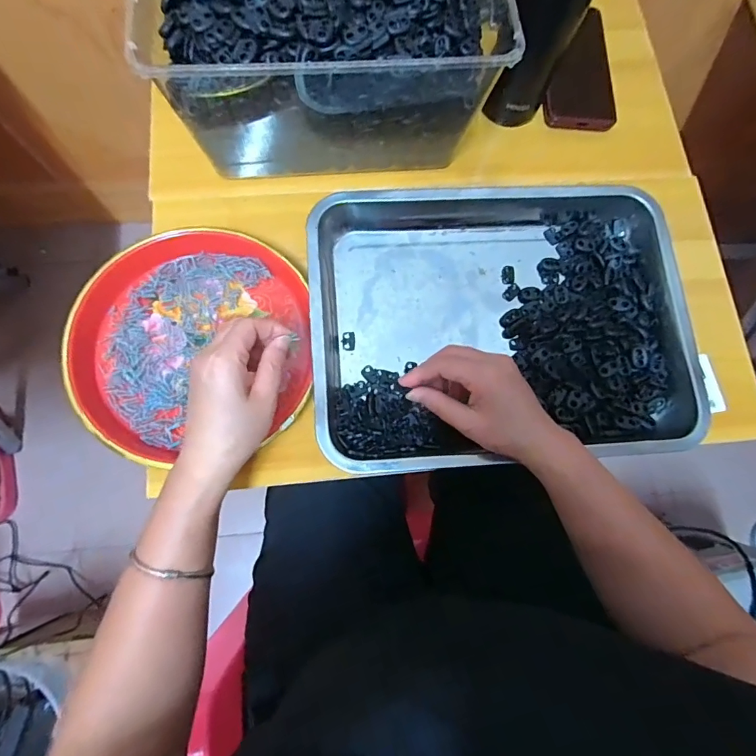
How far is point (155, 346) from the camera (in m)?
0.379
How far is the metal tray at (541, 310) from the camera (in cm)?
41.5
